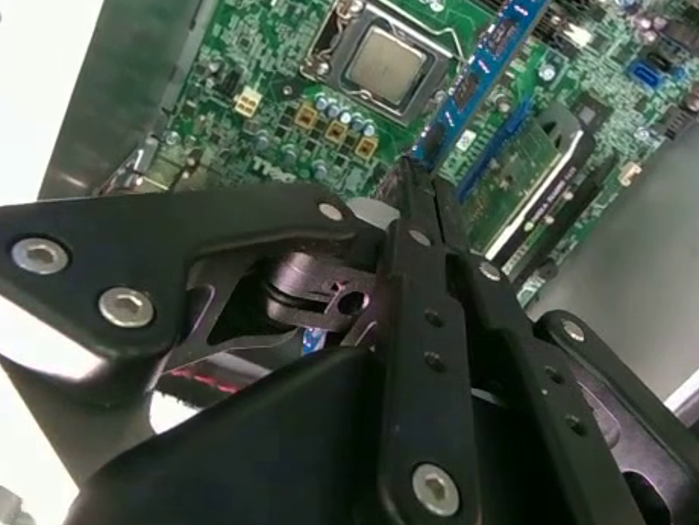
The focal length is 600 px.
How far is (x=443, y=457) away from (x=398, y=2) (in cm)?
26.9

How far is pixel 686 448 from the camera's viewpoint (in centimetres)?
10.1

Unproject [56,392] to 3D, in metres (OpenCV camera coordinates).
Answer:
(-0.035, 0.016, 0.074)

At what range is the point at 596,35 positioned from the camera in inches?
11.68

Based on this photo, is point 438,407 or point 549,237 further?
point 549,237

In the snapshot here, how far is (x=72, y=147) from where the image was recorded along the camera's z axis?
0.684 ft

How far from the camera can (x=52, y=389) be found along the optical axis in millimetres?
74

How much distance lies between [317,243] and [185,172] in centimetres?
25.3

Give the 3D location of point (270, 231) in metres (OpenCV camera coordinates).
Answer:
(-0.013, -0.005, 0.103)

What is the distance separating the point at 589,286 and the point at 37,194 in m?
0.280

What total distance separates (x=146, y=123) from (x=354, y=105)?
11.3 cm

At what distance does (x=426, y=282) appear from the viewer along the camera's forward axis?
0.109 m

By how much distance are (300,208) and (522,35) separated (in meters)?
0.099

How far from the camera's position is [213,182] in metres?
0.349

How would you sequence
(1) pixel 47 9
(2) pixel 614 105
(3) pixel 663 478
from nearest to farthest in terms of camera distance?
(3) pixel 663 478, (1) pixel 47 9, (2) pixel 614 105

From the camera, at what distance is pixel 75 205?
86 millimetres

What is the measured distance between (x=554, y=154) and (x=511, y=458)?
20.2 cm

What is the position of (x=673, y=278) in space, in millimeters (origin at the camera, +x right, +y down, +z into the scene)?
(155, 8, 280)

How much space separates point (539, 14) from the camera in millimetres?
168

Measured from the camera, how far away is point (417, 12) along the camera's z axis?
29.5 cm

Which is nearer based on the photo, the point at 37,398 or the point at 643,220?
the point at 37,398

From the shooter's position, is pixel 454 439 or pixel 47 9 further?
pixel 47 9

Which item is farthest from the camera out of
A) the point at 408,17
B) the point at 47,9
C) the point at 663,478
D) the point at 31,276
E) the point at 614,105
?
the point at 614,105
